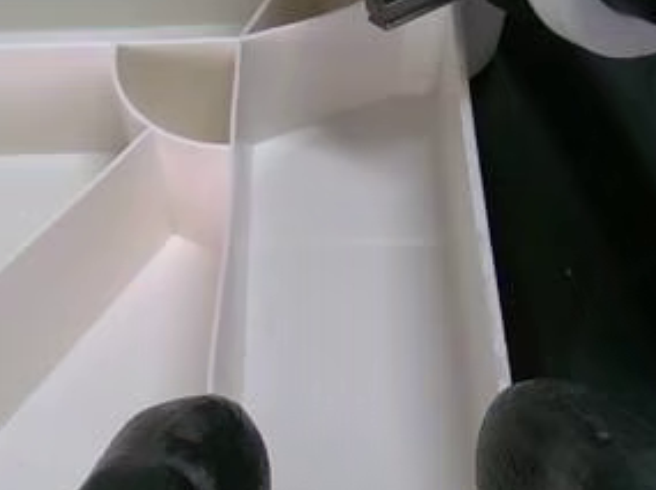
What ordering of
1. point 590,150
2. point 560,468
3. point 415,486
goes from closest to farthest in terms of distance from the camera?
point 560,468 → point 415,486 → point 590,150

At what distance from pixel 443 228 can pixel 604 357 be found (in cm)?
5.4

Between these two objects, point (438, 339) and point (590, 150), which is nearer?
point (438, 339)

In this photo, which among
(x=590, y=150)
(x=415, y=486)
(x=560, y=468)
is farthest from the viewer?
(x=590, y=150)

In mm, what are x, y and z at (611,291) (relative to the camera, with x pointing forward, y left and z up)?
(255, -76, -13)

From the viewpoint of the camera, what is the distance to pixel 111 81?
24.2cm

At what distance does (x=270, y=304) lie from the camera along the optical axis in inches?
8.61

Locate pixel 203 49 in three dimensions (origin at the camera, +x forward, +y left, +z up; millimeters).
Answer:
(242, 31, 49)

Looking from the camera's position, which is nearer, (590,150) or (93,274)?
(93,274)

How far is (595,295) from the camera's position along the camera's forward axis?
0.254 meters

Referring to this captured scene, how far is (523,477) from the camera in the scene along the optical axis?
8.7 cm

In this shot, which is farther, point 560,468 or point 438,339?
point 438,339

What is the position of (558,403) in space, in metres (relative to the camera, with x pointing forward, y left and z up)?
(0.089, -0.022, -0.015)

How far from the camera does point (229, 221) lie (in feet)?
0.726

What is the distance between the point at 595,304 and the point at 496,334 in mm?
68

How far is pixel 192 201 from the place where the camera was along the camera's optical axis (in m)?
0.235

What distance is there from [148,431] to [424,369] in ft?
0.425

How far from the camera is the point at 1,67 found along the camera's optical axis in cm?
24.4

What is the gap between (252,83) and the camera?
0.818 feet

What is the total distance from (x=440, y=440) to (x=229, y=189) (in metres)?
0.080

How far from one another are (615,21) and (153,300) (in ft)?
0.385

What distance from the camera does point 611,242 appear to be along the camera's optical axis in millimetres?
265

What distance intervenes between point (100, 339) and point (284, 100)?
8.3cm
